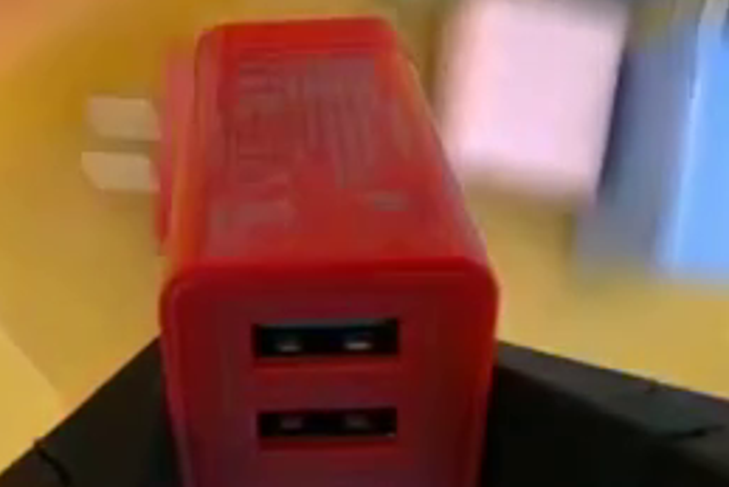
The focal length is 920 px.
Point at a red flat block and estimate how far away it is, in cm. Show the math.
Pixel: (322, 251)
Endpoints: (161, 320), (496, 320)
Apparent size = 496 − 161 = 335 px
Physical size ≈ 2.7 cm
Depth = focal length × physical size / apparent size = 920 × 2.7 / 335 = 7.4 cm
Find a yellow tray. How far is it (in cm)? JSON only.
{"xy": [43, 305], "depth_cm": 23.1}
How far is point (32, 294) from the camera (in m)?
0.23
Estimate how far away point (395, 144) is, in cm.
8.9
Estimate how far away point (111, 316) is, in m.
0.23
